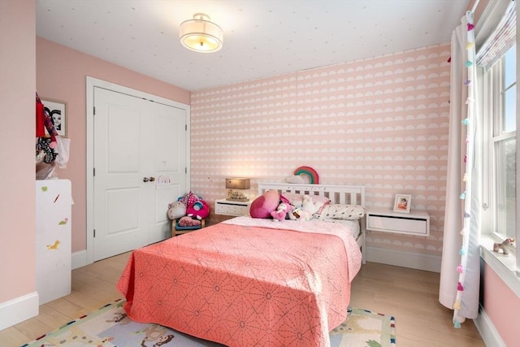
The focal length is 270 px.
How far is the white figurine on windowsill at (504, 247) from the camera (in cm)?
165.9
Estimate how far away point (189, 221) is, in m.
4.05
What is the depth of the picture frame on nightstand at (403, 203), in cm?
302.1
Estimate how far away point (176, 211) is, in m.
4.25
